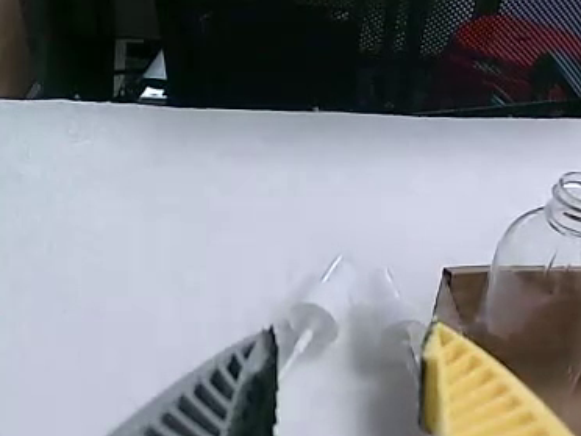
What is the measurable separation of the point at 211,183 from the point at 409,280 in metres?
0.140

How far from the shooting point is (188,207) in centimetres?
41.5

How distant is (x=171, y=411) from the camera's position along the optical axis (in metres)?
0.106

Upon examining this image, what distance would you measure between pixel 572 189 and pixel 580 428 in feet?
0.400

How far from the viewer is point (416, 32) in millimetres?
645

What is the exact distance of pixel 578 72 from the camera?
26.49 inches

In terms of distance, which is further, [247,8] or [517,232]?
[247,8]

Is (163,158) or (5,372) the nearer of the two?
(5,372)

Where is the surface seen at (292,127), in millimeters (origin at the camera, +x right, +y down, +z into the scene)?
(2, -64, 495)

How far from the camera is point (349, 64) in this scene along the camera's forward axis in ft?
2.218

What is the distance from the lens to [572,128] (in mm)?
513

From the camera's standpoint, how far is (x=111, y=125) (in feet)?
1.588

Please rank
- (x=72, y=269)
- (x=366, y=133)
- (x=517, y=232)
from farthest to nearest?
(x=366, y=133) > (x=72, y=269) > (x=517, y=232)

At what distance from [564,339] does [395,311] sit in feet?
0.357

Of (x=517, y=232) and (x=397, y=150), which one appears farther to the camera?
(x=397, y=150)

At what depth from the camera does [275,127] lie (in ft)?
1.618

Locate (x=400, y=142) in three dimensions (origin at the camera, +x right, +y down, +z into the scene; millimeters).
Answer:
(77, -52, 485)

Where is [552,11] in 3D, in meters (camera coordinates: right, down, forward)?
(0.235, -0.185, 0.618)

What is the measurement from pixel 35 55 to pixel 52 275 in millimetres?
1465

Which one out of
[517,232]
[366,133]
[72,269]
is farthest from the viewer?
[366,133]

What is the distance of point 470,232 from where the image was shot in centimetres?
40.7

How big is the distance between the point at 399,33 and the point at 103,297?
41.1cm

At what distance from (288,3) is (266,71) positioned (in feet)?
0.260
